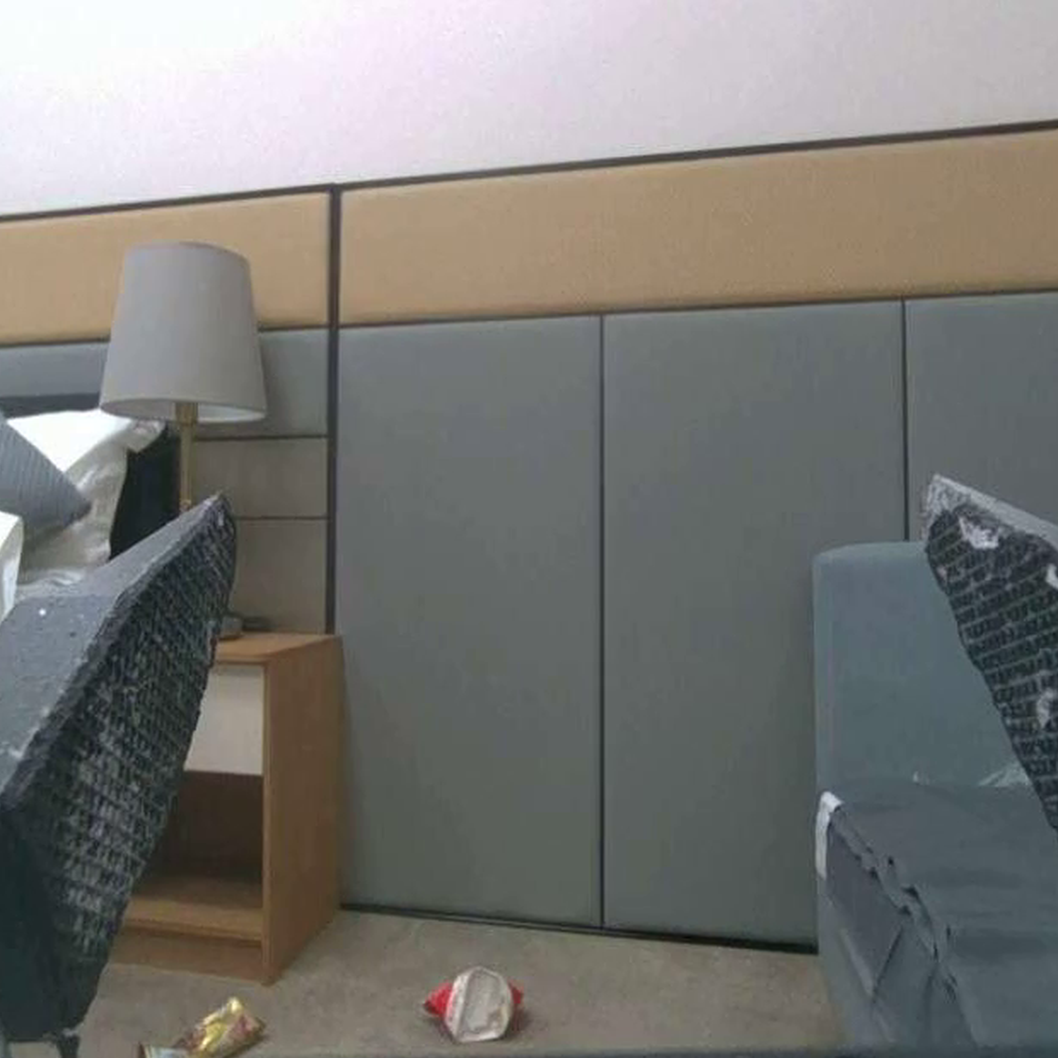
Which sits closer to the camera, the red-and-white wrapper seen at [475, 1004] or the wooden nightstand seen at [243, 884], in this frame? Use a full sentence.
Of the red-and-white wrapper seen at [475, 1004] and the wooden nightstand seen at [243, 884], nearest the camera position is the red-and-white wrapper.

Judging by the image, how wide do you think the red-and-white wrapper seen at [475, 1004] is? Use a full sentence.
The red-and-white wrapper seen at [475, 1004] is approximately 12 cm in width.

how far is the red-and-white wrapper seen at [475, 1004] from the wooden nightstand seen at [243, 884] in real life
Use a full sentence.
The distance of the wooden nightstand seen at [243, 884] from the red-and-white wrapper seen at [475, 1004] is about 49 cm.

